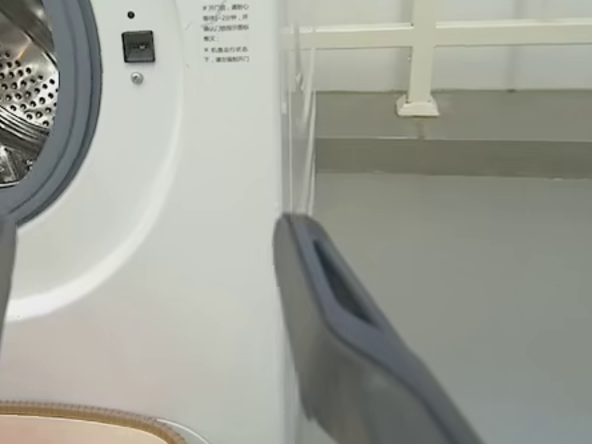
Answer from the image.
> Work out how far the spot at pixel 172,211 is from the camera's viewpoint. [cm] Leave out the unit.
49.2
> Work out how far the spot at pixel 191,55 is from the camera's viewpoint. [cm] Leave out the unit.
43.1
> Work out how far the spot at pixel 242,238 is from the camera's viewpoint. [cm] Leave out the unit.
50.0
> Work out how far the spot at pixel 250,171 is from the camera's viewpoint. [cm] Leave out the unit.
47.2
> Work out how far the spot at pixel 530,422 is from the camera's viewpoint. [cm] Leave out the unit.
83.0
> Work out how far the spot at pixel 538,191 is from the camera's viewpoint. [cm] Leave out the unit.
132.6
